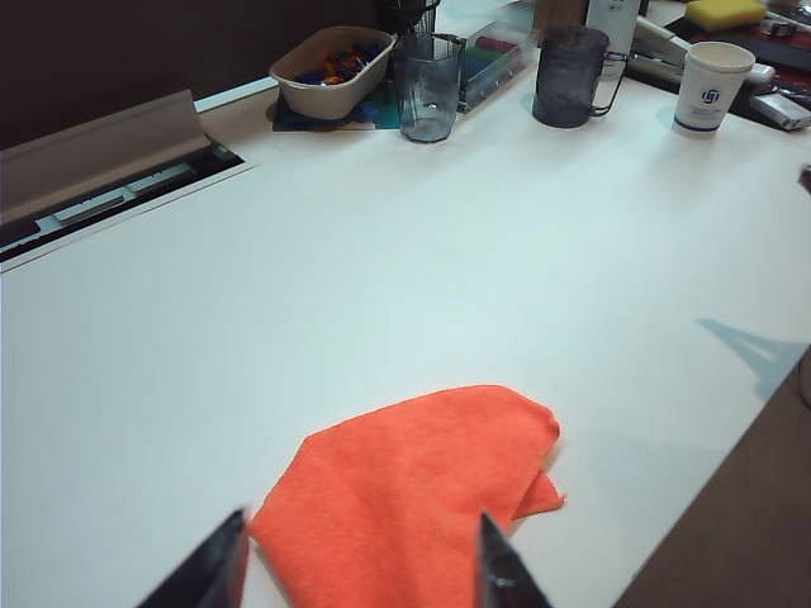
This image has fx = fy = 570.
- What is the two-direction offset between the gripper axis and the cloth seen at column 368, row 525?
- left by 0.022 m, down by 0.205 m
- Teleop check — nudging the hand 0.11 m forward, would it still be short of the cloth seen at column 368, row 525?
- yes
